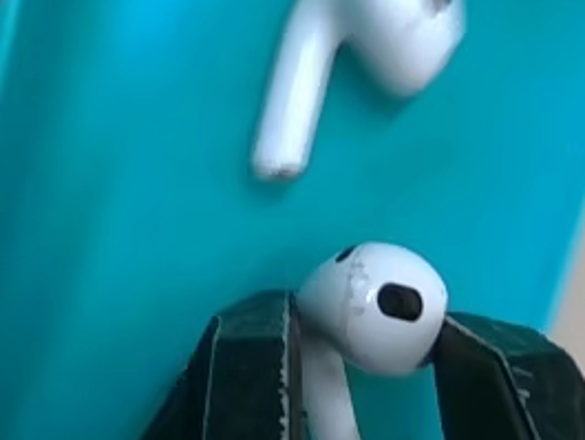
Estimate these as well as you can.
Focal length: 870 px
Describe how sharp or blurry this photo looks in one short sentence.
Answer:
The photo is somewhat soft and blurry overall.
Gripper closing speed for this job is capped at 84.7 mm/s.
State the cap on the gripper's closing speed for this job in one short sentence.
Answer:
The gripper's closing speed is capped at 84.7 mm/s.
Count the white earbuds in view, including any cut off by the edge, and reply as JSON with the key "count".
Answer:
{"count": 2}
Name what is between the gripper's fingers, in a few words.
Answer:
a white earbud
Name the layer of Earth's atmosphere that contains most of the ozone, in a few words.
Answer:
the stratosphere
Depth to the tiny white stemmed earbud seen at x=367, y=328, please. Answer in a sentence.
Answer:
Looking through the camera, the tiny white stemmed earbud seen at x=367, y=328 is about 9.2 centimeters away.
